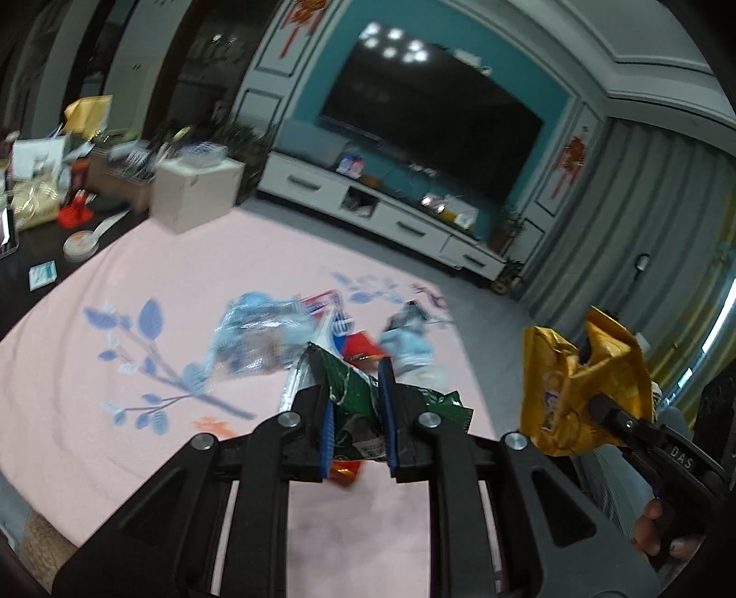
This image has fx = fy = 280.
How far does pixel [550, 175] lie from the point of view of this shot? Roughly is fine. 7 ft
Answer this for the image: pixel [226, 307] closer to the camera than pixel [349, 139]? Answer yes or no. yes
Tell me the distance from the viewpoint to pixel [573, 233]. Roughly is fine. 7 ft
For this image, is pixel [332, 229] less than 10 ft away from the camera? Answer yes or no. yes
